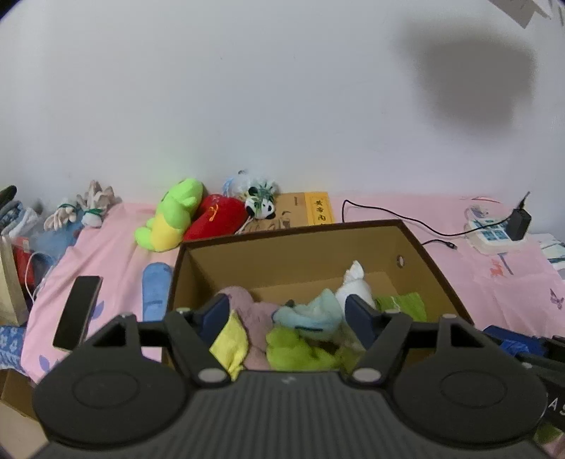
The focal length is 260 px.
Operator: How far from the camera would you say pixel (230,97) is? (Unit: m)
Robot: 0.471 m.
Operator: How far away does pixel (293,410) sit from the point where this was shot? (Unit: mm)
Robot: 48 mm.
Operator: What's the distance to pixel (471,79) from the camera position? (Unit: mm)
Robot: 429 mm.
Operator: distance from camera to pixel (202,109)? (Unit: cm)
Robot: 48.1 cm.
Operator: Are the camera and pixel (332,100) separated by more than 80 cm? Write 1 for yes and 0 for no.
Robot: 0
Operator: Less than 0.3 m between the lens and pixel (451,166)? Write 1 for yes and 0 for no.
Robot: 0
